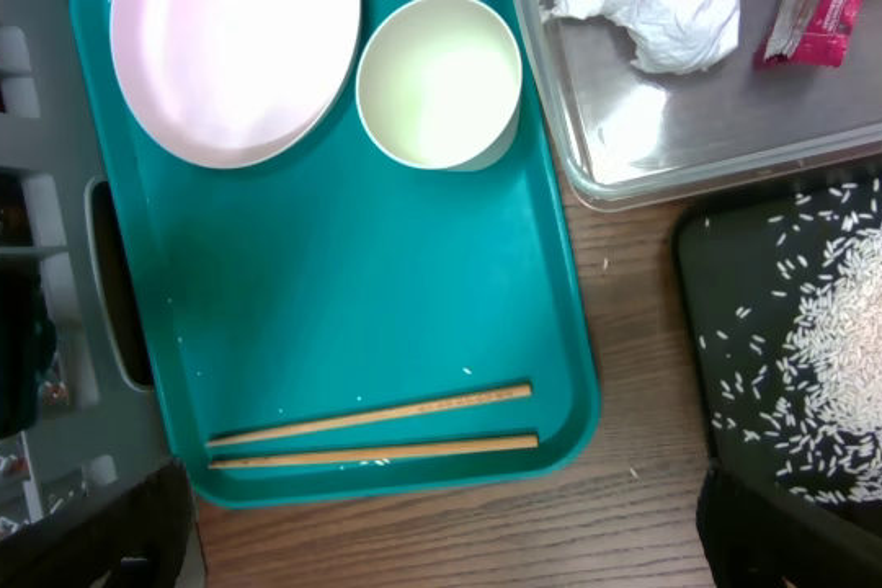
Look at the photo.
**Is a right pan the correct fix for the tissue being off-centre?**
yes

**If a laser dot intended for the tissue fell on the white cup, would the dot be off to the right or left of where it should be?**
left

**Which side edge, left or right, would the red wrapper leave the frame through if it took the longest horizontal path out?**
left

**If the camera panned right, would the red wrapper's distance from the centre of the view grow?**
no

